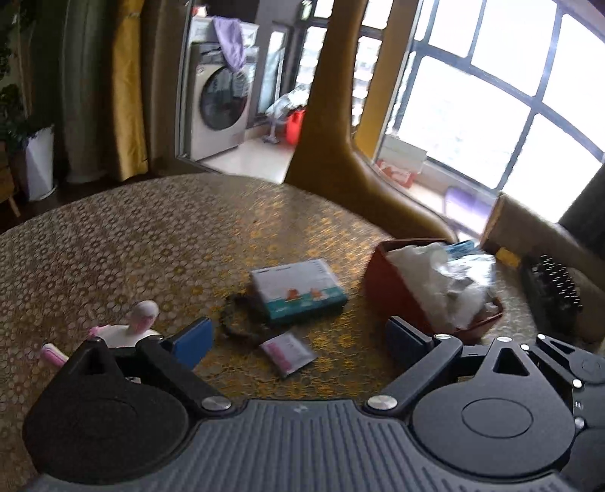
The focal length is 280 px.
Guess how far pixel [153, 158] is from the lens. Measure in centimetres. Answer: approx. 145.9 centimetres
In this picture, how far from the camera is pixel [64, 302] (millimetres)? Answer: approx. 284 millimetres
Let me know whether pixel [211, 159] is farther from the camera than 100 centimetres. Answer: yes
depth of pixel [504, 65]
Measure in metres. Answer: approx. 1.484 metres
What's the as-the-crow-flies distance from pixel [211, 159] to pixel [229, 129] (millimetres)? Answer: approx. 282 millimetres
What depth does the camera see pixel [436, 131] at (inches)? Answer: approx. 83.8 inches
